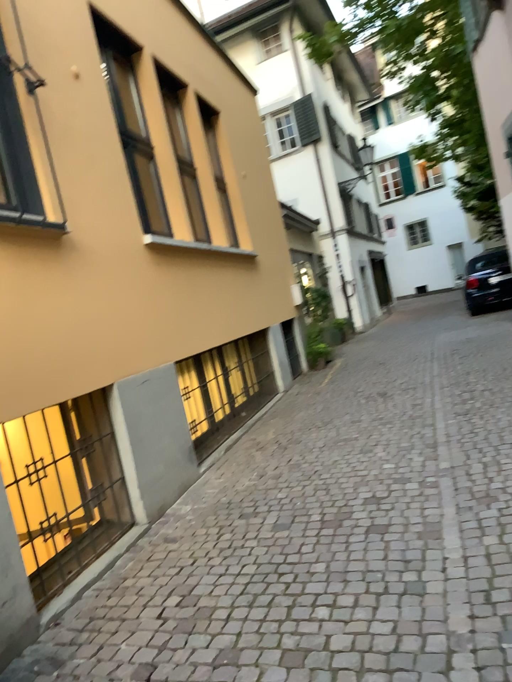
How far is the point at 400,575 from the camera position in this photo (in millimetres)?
2658

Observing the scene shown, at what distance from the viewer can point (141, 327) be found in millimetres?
4512

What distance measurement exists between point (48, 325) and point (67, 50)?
2252 mm

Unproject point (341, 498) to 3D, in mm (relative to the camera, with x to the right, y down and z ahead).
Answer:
(571, 1086, 3760)

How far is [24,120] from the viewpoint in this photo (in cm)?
356

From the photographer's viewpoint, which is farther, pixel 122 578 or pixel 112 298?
pixel 112 298

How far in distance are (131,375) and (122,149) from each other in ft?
6.55

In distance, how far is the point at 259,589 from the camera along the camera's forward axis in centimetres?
278

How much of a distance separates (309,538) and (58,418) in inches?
68.8

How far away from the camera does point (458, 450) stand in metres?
4.17

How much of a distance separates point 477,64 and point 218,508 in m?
3.14

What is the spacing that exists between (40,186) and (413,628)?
3185 mm

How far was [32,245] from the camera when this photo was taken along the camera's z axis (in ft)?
11.1

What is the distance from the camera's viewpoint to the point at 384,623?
91.7 inches

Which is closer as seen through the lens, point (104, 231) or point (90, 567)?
point (90, 567)

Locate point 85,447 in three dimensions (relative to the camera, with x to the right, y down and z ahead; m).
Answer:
(-1.13, 0.76, 3.81)

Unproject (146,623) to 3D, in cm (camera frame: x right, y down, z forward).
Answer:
(-51, 136, 268)

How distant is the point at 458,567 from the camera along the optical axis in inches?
104

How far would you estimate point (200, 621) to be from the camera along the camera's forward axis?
2.60 meters

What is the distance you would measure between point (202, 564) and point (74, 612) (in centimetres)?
70

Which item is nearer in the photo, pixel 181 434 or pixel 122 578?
pixel 122 578

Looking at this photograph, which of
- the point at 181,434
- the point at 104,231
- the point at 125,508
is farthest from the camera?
the point at 181,434

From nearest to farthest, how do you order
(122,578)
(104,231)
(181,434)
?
(122,578) < (104,231) < (181,434)
